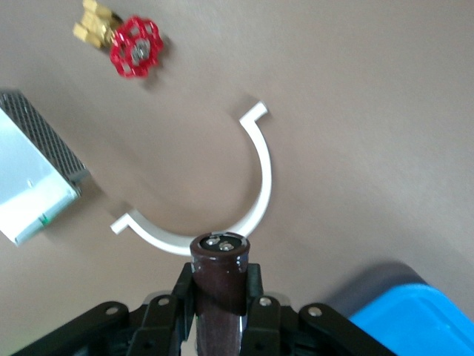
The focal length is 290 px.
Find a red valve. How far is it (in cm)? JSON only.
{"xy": [137, 44], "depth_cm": 23.0}
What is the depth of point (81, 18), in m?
0.264
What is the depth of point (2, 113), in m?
0.257
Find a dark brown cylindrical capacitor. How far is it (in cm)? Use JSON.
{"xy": [219, 254], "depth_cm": 13.1}
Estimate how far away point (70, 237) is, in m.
0.330
